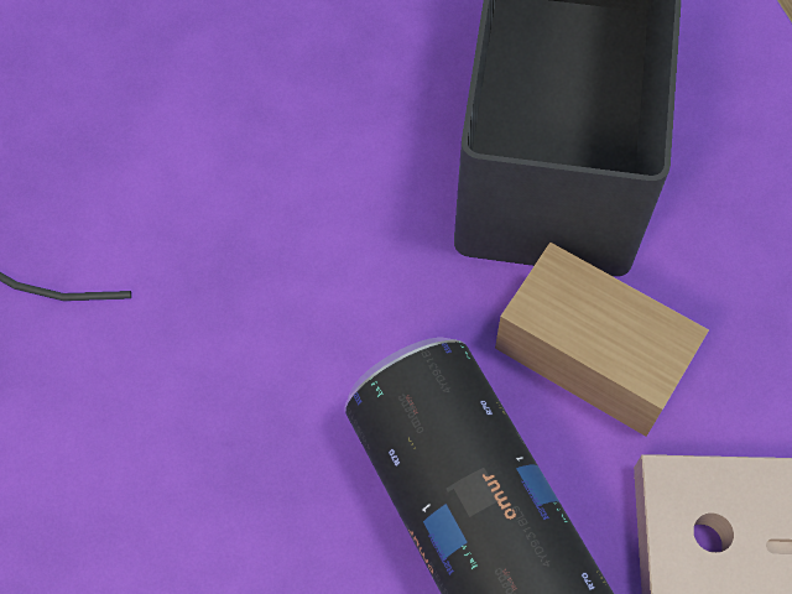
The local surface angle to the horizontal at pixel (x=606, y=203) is 90 deg.
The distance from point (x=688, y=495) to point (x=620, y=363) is 5.5 centimeters.
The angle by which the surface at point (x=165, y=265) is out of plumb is 90 deg.
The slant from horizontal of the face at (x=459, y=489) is 15 deg.
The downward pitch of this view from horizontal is 65 deg.
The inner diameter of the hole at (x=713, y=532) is 1.5 centimeters.
